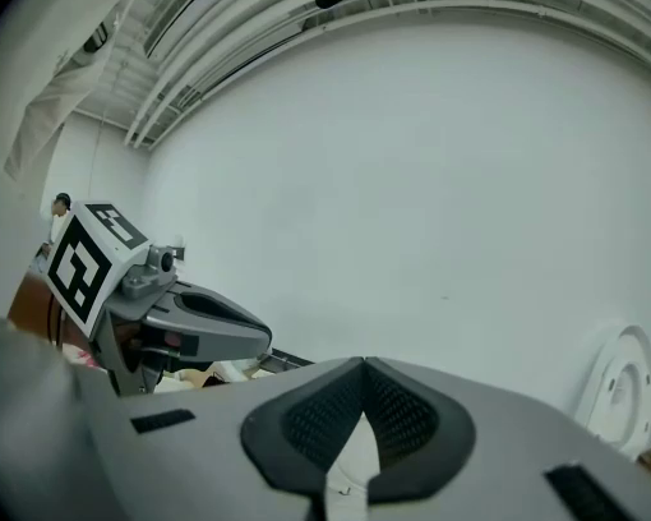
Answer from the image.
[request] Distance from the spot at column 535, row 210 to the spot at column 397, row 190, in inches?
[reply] 19.1 inches
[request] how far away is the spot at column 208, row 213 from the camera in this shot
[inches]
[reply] 48.6 inches
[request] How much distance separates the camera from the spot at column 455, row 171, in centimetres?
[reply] 52.7 centimetres
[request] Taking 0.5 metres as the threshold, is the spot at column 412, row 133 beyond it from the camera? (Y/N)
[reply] Y
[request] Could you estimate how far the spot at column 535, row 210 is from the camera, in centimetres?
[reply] 38.7 centimetres
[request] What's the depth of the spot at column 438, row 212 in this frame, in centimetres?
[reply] 55.3 centimetres
